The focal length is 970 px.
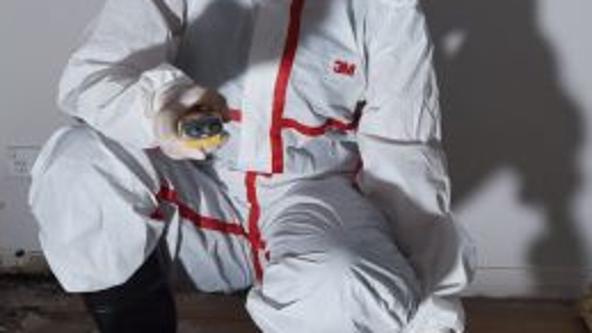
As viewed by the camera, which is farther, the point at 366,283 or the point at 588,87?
the point at 588,87

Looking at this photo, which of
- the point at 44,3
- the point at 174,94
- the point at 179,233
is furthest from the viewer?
the point at 44,3

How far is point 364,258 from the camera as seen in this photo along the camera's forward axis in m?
1.39

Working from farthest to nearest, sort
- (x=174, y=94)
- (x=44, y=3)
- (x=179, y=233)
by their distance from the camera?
1. (x=44, y=3)
2. (x=179, y=233)
3. (x=174, y=94)

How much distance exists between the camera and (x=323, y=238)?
4.70ft

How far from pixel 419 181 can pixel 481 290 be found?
0.87 meters

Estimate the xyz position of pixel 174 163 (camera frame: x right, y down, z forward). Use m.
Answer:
(-0.20, -0.01, 1.56)

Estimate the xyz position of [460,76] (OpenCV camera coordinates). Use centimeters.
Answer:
(37, -21, 225)

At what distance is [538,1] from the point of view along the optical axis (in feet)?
7.24

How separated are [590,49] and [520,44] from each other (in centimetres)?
15

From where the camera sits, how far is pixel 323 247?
1405mm

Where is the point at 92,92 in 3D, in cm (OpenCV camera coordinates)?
(-30, -11, 139)

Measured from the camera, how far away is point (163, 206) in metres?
1.50

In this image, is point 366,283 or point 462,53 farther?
point 462,53

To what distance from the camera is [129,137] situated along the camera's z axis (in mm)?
1358

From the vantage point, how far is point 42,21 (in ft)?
7.33

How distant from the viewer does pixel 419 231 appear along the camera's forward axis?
1.55m

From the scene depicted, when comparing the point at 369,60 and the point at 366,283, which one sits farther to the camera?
the point at 369,60

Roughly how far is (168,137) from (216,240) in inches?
14.1

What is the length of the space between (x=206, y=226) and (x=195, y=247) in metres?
0.04

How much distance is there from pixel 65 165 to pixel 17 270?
3.33 feet

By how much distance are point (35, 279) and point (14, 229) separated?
132mm

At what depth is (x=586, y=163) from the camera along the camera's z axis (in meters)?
2.29
